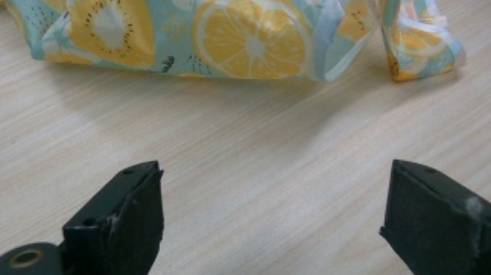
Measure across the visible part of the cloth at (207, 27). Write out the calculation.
Physical size ≈ 24.5 cm
Edges: (19, 27), (447, 27)
Size in the image = 447 − 19 = 428 px
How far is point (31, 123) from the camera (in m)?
0.18
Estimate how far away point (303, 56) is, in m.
0.15
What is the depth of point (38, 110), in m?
0.18
